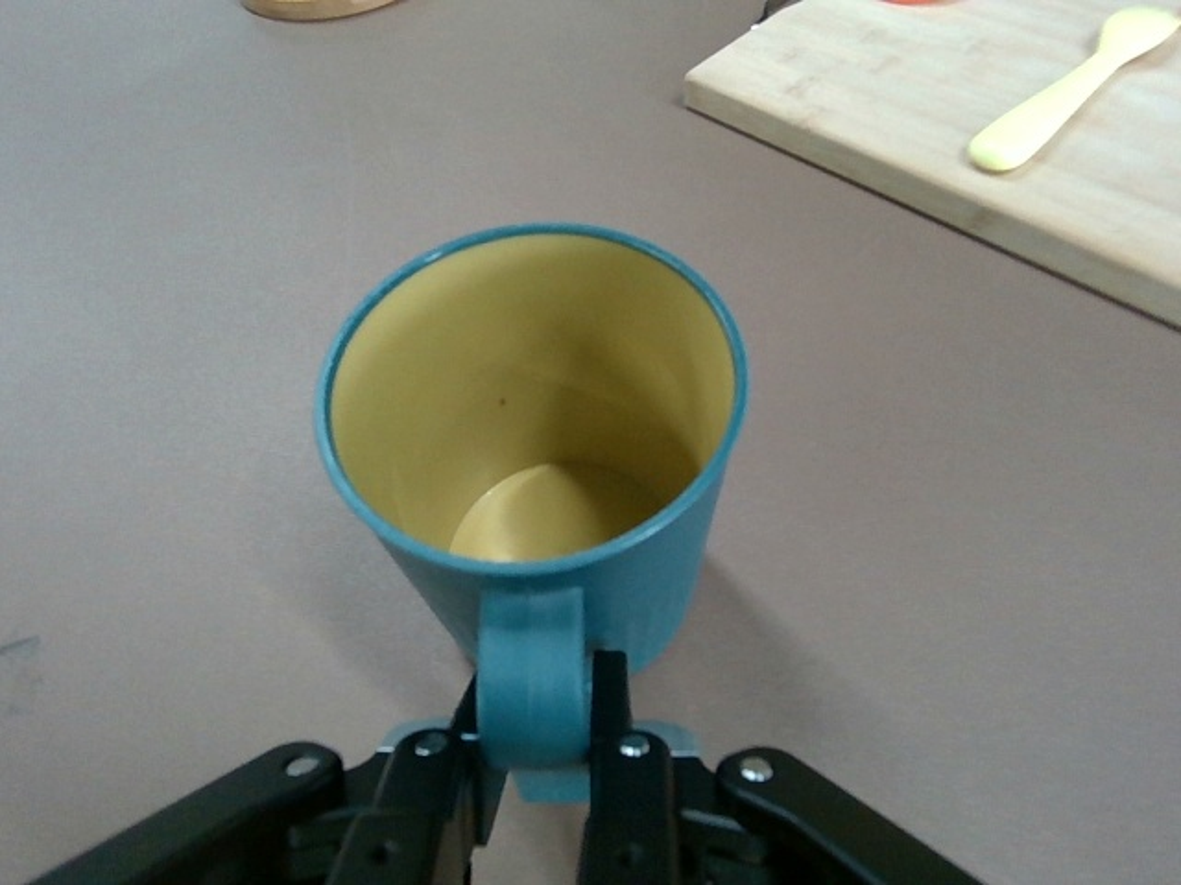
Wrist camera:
### Suppose a depth sensor's output is colored so far things are bright and near things are dark. Which of the cup or the handle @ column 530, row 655 shows up brighter?
the cup

### First claim: the cup is not nearer the camera than the handle. Second claim: the handle is not nearer the camera than the cup. Which is mistaken, the second claim or the first claim?
the second claim

### Tearing strips off a print of this image starting at its top, which of the cup or the handle is torn away first?
the cup

